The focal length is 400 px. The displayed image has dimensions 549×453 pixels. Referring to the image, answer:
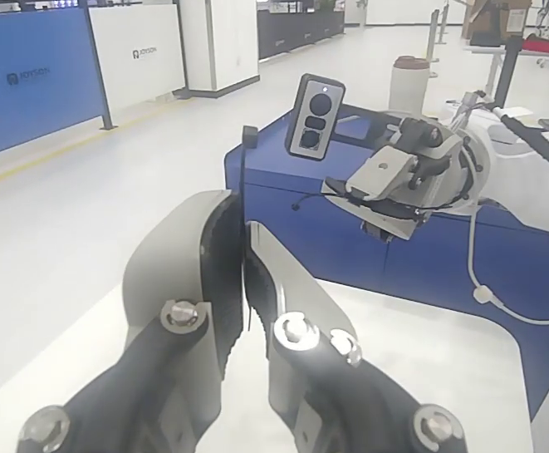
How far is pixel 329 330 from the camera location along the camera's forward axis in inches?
3.50

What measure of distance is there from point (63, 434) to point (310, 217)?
656 millimetres

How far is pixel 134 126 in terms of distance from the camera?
12.568 ft

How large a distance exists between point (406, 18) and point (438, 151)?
6.972 meters

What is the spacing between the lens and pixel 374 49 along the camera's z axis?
18.680 feet

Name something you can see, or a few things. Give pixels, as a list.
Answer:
- zip tie (247, 149)

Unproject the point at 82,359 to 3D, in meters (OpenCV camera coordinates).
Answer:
(-0.256, 0.177, 0.509)

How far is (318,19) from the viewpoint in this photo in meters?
6.173

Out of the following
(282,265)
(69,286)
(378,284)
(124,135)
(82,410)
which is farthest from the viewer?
(124,135)

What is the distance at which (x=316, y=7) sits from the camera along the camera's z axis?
610.7 cm

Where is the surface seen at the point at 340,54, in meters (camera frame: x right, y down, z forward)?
(0.928, -2.404, 5.631)

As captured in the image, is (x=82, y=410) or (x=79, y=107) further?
(x=79, y=107)

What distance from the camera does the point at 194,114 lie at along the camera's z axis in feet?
13.453

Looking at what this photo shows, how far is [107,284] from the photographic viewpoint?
5.571ft

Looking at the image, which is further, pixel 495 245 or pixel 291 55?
pixel 291 55

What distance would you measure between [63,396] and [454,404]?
0.464 meters

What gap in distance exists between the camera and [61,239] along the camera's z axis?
6.659 ft

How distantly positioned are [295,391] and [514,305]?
675 mm
